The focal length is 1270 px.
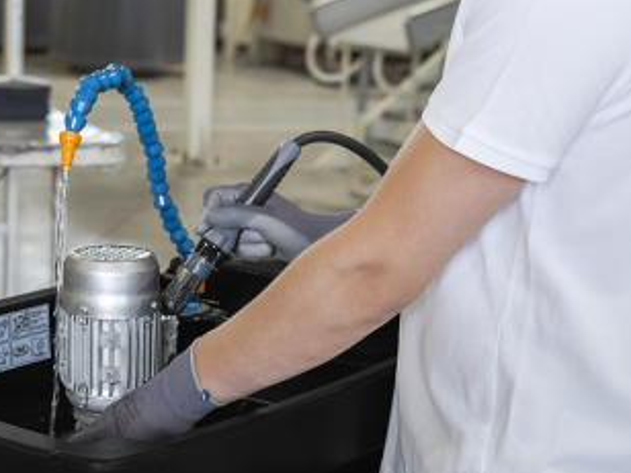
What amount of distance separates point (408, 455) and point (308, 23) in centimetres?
966

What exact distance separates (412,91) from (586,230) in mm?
5071

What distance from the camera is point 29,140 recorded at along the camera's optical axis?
253 cm

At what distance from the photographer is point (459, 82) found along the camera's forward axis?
2.92 ft

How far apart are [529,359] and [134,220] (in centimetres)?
450

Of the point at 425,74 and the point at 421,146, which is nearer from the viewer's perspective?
the point at 421,146

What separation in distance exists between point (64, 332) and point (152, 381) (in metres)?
0.17

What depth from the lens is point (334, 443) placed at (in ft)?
3.46

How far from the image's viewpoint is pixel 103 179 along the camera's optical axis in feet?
20.8

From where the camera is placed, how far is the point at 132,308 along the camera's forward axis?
42.2 inches

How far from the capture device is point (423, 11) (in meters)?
5.27

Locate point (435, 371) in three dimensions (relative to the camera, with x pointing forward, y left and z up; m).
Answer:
(1.03, -0.09, -0.11)

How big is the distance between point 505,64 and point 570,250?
6.9 inches

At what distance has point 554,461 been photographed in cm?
100

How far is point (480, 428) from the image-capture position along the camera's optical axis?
1010 mm

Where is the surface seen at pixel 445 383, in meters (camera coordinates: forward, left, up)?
(1.02, -0.10, -0.12)

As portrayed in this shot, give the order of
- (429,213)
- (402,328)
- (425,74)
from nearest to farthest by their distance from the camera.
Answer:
(429,213)
(402,328)
(425,74)

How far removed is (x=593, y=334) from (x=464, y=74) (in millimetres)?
235

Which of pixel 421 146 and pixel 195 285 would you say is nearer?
pixel 421 146

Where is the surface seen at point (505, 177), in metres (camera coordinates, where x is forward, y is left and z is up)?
(0.89, -0.13, 0.04)

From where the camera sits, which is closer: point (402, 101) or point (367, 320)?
point (367, 320)

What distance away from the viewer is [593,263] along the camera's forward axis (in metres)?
0.98

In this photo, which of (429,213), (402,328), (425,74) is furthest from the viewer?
(425,74)
